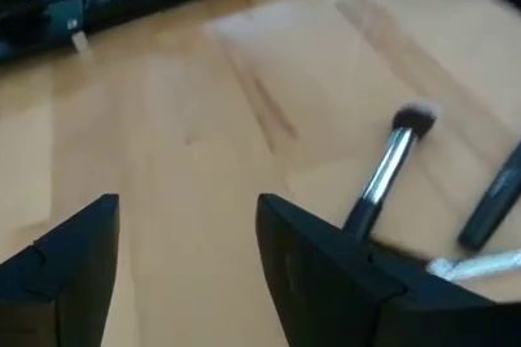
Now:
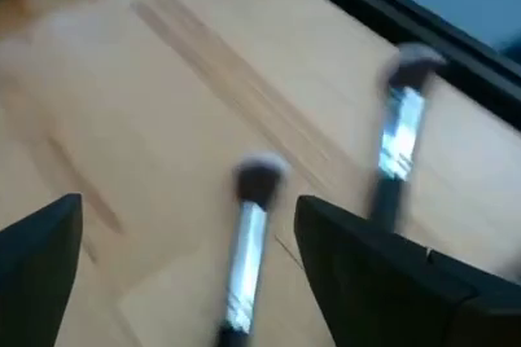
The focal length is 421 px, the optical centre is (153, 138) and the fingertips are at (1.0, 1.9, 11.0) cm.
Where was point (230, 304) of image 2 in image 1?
[369, 187]
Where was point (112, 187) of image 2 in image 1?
[294, 110]
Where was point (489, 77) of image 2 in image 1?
out of view
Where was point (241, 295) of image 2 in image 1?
[378, 184]
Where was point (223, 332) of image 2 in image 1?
[359, 202]
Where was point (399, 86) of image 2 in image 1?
out of view
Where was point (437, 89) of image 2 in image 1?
out of view
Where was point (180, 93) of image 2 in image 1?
[362, 64]
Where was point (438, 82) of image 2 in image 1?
out of view
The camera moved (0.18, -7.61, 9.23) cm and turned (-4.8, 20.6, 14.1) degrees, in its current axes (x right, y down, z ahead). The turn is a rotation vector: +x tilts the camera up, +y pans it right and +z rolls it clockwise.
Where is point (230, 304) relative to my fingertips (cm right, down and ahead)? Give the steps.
In image 1: (369, 187)
Lens distortion: small
With the camera's turn undone = (369, 187) rotated by (4.8, -20.6, -14.1) degrees = (203, 117)
Parallax in y = 117 - 304 = -187 px
Pixels from centre = 117 - 138 = -21 px
Depth = (focal length * move down - pixels from centre * move ahead) / parallax = (421 * (-7.61) - (-21) * 9.23) / (-187) = (-3203.81 - (-193.83)) / (-187) = -3009.98 / (-187) = 16.1 cm
Right of the camera = (x - centre x) * depth / focal length = (230 - 153) * 16.1 / 421 = 2.9 cm
Down from the camera = (y - centre y) * depth / focal length = (304 - 138) * 16.1 / 421 = 6.3 cm
From the fingertips = (right, down, depth) - fingertips = (2.9, 6.3, 16.1) - (1.0, 1.9, 11.0) = (1.9, 4.4, 5.1) cm
If I closed now, would that point be between the fingertips? no
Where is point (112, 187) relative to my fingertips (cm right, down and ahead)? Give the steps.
In image 1: (294, 110)
Lens distortion: small
With the camera's turn undone = (294, 110) rotated by (4.8, -20.6, -14.1) degrees = (125, 62)
Parallax in y = 62 - 187 = -125 px
Pixels from centre = 62 - 138 = -76 px
Depth = (focal length * move down - pixels from centre * move ahead) / parallax = (421 * (-7.61) - (-76) * 9.23) / (-125) = (-3203.81 - (-701.48)) / (-125) = -2502.33 / (-125) = 20.0 cm
Right of the camera = (x - centre x) * depth / focal length = (112 - 153) * 20.0 / 421 = -1.9 cm
Down from the camera = (y - centre y) * depth / focal length = (187 - 138) * 20.0 / 421 = 2.3 cm
From the fingertips = (right, down, depth) - fingertips = (-1.9, 2.3, 20.0) - (1.0, 1.9, 11.0) = (-2.9, 0.4, 9.0) cm
If I closed now, would that point be between the fingertips? no
